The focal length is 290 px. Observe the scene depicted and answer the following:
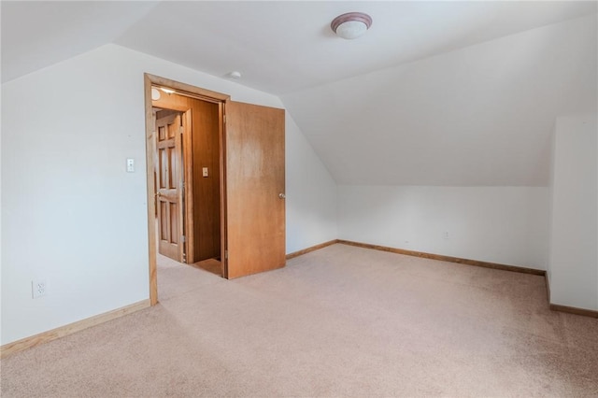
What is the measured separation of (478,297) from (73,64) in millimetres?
3979

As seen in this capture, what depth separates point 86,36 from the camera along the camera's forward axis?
184 centimetres

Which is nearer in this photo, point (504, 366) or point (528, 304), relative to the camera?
point (504, 366)

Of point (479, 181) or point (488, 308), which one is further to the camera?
point (479, 181)

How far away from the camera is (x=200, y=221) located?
161 inches

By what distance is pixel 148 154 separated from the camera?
104 inches

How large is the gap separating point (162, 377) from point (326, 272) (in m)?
2.23

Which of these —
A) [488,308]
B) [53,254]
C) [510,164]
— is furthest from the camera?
[510,164]

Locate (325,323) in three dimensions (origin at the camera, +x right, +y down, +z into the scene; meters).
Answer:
(0.21, 0.99, 2.33)

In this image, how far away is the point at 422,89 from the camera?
9.51 feet

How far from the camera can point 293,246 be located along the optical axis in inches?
170

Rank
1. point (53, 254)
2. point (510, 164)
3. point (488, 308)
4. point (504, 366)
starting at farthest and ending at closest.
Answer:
point (510, 164) → point (488, 308) → point (53, 254) → point (504, 366)

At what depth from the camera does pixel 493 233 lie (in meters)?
3.71

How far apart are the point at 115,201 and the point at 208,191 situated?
177cm

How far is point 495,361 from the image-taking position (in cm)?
184

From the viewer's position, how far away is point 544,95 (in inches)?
98.0

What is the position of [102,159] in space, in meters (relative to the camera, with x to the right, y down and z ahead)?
(-1.59, -0.32, 2.37)

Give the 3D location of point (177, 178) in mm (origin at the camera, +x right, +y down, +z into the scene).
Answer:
(-1691, -279, 4074)

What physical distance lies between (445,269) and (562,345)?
5.58 ft

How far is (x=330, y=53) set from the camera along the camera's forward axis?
100.0 inches

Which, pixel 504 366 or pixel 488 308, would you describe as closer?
pixel 504 366

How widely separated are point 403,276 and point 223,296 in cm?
206

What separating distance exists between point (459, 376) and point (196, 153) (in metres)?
3.66
